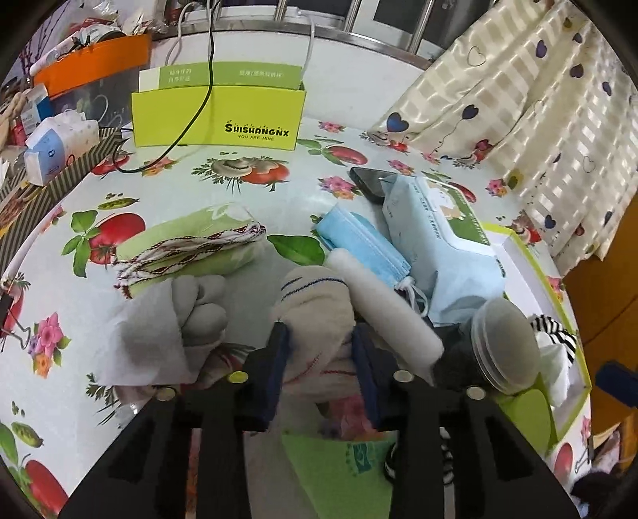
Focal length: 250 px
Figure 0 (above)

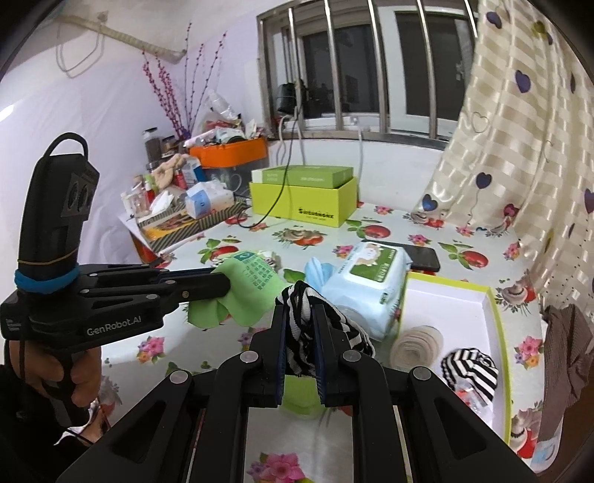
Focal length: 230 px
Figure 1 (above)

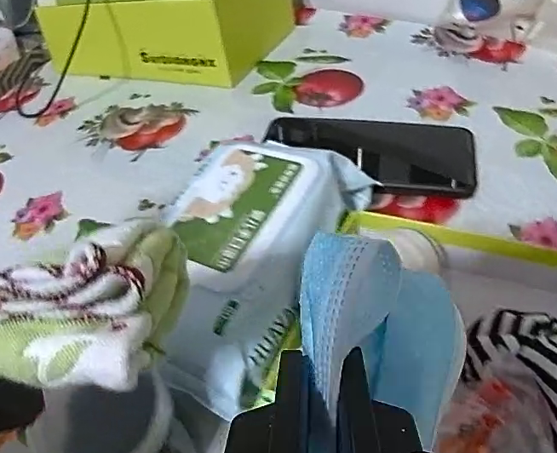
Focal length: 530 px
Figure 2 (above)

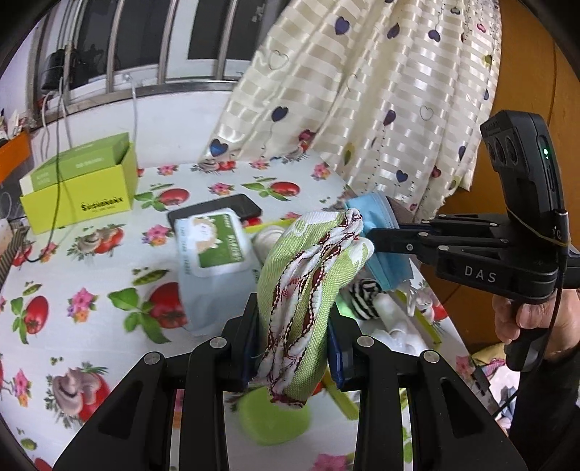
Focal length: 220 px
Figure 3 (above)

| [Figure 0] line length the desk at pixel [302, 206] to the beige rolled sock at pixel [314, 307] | 148 mm |
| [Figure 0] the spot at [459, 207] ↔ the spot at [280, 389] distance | 212 mm |
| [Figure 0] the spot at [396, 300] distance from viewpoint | 150 mm |
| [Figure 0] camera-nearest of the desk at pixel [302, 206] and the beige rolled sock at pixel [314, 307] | The beige rolled sock |
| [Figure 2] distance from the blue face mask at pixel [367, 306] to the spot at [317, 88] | 395 mm |
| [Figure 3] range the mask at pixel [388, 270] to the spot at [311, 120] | 472 mm |
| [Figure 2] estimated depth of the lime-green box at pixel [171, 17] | 461 mm |
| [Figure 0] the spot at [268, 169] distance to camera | 286 mm |
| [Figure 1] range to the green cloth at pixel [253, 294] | 166 mm |
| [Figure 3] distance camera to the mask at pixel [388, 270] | 176 mm |
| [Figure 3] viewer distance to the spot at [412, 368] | 63 mm |
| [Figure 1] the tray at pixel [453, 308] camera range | 285 mm |
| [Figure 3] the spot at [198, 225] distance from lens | 249 mm |
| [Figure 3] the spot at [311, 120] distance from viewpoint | 506 mm |
